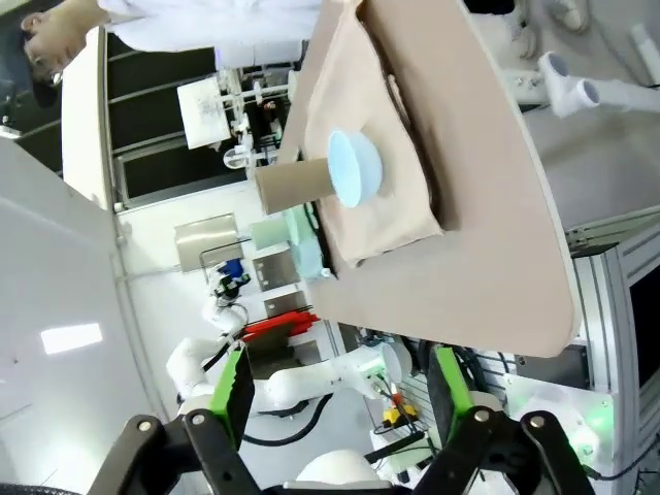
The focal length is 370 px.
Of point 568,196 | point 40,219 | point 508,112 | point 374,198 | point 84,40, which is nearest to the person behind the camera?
point 508,112

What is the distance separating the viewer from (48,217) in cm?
243.5

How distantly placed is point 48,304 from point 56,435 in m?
0.981

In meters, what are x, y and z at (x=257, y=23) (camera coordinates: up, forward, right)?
(0.525, 0.724, -0.168)

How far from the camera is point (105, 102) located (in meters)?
4.087

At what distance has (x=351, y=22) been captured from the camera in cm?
42.9

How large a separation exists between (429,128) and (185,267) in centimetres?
444.5

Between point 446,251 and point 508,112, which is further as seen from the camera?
point 446,251

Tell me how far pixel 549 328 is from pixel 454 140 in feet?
0.693

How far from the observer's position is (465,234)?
0.397m

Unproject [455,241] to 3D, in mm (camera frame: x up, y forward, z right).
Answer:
(16, 420, 143)

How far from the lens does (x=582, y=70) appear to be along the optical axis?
872 mm

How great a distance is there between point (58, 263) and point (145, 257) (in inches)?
69.18

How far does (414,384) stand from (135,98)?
5.006 meters

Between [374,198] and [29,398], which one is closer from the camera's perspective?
[374,198]

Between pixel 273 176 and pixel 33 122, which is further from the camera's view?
pixel 33 122

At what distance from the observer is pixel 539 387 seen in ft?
1.633

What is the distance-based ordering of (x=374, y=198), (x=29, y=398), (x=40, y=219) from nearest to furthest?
(x=374, y=198)
(x=29, y=398)
(x=40, y=219)

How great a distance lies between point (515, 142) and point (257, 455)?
4851mm

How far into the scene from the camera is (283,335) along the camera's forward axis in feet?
14.609

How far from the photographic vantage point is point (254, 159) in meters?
3.376

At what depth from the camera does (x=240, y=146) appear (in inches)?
130.34

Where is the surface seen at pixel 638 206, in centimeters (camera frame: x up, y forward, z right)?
(14.2, 82.3, 89.4)
